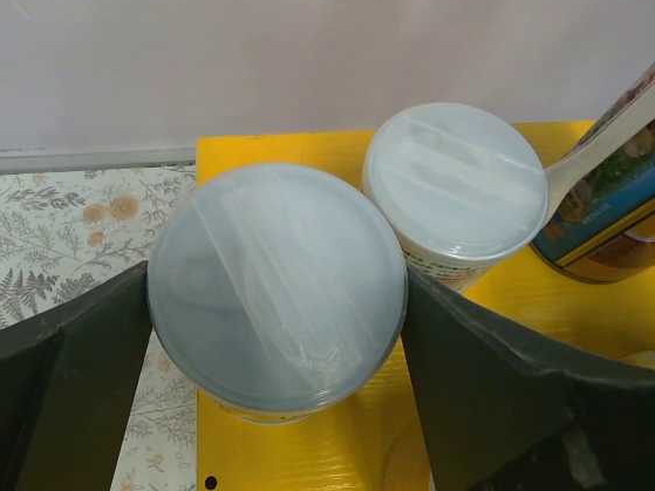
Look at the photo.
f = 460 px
Camera-to-white-lidded can @ (x=456, y=179) range?
[A] 166mm
[B] 65mm
[C] 104mm
[A] 166mm

In a straight line, how far is the small can @ (x=599, y=236) from the fingertips?
[A] 670mm
[B] 145mm
[C] 1438mm
[D] 312mm
[B] 145mm

Please check if the fingers are aligned to the white-lidded can @ (x=456, y=179) within 29mm.
[A] Yes
[B] No
[B] No

